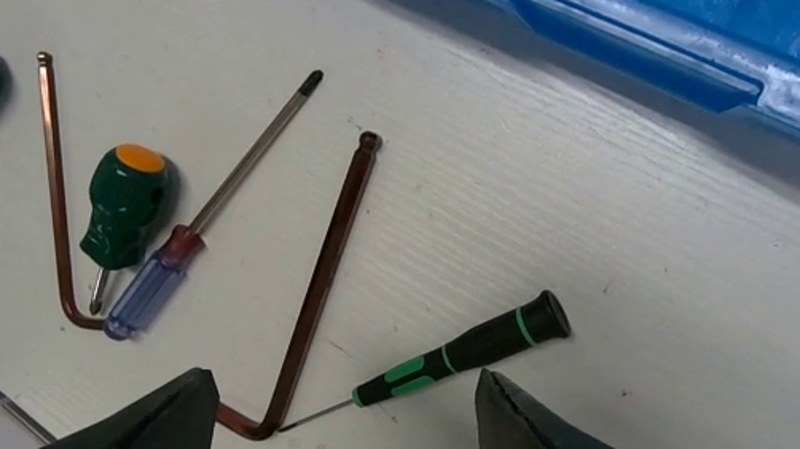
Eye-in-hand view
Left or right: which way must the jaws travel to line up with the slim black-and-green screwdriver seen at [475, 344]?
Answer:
Right for the slim black-and-green screwdriver seen at [475, 344].
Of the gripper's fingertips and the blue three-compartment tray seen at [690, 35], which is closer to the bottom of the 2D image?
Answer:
The gripper's fingertips are nearer the bottom of the 2D image than the blue three-compartment tray seen at [690, 35].
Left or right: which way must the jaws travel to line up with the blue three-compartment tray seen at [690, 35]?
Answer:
Right for the blue three-compartment tray seen at [690, 35].
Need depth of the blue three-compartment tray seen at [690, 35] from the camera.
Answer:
The camera is 171 mm from the blue three-compartment tray seen at [690, 35].
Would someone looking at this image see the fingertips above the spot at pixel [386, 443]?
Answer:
Yes.
